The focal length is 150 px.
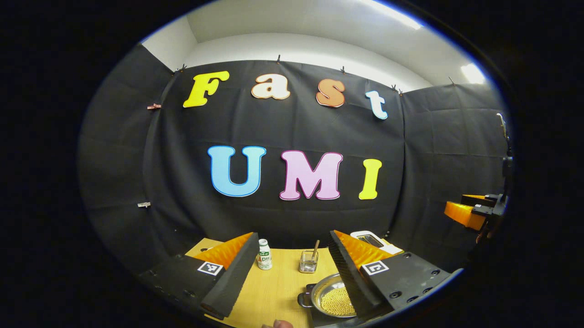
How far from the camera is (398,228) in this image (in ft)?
2.70

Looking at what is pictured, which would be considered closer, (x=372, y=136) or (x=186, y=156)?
(x=186, y=156)

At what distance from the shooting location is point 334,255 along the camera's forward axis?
107mm

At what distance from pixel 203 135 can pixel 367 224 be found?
49.12 inches

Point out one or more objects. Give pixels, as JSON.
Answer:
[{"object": "pot", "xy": [335, 298]}, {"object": "table", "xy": [273, 291]}]

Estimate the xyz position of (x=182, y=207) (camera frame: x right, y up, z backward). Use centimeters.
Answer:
(-69.1, -29.2, -70.5)

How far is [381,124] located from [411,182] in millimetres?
554

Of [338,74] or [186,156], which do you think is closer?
[186,156]

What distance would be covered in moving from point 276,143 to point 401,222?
44.76 inches

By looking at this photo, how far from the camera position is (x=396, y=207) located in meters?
0.88

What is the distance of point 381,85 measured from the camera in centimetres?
93.7

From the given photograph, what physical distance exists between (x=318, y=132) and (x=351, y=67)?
879 millimetres

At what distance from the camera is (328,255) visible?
0.64 metres

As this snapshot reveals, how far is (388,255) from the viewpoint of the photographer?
0.07 meters

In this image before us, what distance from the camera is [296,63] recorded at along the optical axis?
2.800 ft

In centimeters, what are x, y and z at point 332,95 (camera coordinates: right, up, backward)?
(27.8, 55.0, -86.3)

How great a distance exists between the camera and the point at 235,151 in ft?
2.54
